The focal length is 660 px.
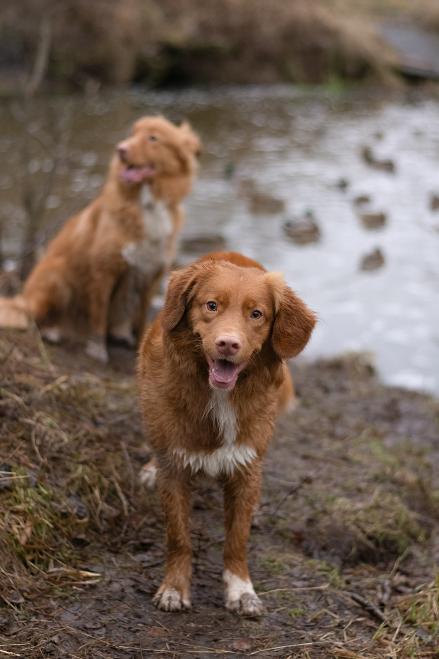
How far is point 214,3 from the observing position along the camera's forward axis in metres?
26.2

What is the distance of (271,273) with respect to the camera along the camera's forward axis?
3068 mm

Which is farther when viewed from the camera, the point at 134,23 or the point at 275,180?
the point at 134,23

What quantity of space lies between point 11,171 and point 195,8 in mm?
16787

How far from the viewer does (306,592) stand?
3445 millimetres

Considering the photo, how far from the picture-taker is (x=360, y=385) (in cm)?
696

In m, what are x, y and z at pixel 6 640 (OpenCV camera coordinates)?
(-0.86, 1.25, 2.65)

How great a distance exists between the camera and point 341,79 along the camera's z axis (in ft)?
89.7

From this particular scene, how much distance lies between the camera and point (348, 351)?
7.75 meters

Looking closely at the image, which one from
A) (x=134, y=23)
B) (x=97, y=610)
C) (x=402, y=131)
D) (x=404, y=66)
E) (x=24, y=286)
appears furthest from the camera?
(x=404, y=66)

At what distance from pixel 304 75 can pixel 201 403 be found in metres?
26.5

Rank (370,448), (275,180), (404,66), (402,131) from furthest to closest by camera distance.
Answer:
(404,66), (402,131), (275,180), (370,448)

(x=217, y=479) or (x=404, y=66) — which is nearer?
(x=217, y=479)

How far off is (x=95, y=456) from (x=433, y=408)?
401 cm

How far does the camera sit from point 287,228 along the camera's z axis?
11.0 m

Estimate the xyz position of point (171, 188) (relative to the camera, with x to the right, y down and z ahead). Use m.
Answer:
(-0.44, -1.29, 6.05)

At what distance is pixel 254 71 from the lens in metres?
26.2

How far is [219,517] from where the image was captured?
3.99m

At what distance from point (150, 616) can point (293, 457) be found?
2.05m

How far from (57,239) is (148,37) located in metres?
19.3

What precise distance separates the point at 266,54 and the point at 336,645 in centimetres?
2685

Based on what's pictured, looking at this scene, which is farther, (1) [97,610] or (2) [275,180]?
(2) [275,180]

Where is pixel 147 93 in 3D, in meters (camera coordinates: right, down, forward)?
(-2.41, -7.86, 22.06)
